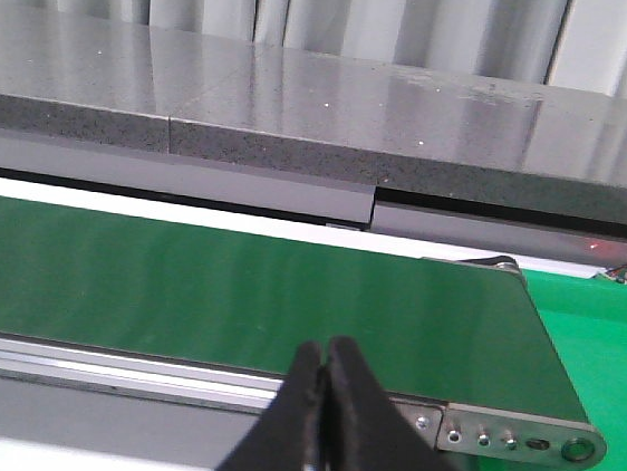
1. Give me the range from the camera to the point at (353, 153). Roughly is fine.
Estimated at 56 cm.
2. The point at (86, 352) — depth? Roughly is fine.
It's 28 cm away.
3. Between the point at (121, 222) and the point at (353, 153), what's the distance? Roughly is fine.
Around 25 cm, point to point.
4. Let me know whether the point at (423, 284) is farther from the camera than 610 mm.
no
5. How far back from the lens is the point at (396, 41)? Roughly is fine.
It's roughly 107 cm from the lens.
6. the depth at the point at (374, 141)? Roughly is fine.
The point at (374, 141) sits about 59 cm away.
